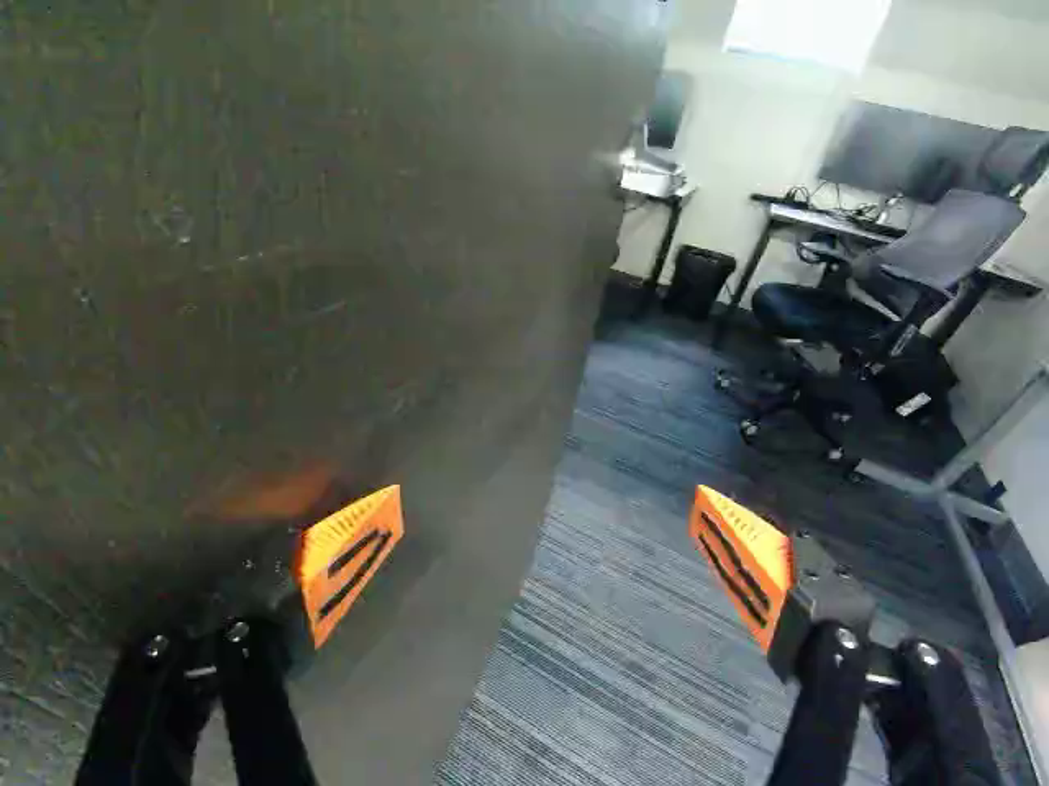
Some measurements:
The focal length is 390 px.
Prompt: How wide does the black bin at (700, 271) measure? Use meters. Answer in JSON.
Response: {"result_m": 0.316}

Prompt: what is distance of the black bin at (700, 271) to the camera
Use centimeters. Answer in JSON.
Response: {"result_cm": 247.4}

